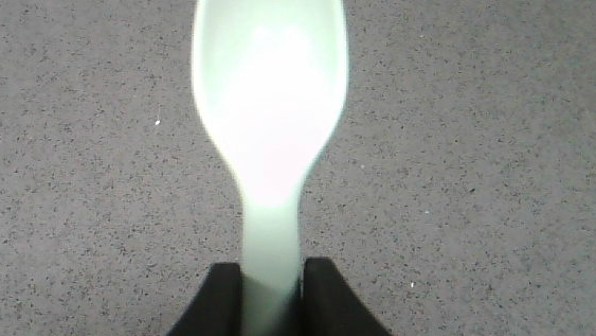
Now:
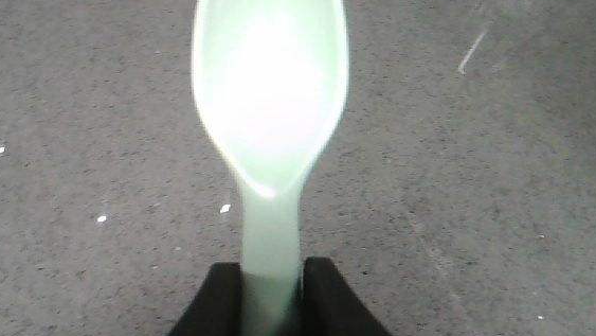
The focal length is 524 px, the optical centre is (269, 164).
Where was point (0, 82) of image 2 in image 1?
hidden
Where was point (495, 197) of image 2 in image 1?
out of view
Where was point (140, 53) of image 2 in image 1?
[436, 27]
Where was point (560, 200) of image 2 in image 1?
out of view
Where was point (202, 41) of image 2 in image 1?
moved
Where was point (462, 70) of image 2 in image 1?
out of view
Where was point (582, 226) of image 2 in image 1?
out of view
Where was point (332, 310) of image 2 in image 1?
on the gripper
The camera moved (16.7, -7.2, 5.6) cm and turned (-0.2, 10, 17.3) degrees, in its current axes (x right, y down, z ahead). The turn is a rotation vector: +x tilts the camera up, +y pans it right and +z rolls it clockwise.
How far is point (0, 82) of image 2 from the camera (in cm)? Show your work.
Match in image 1: hidden, so can't triangulate
Depth by eye ≈ 52.5 cm
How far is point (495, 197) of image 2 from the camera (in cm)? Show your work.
Match in image 1: out of view, so can't triangulate
Depth by eye ≈ 50.7 cm
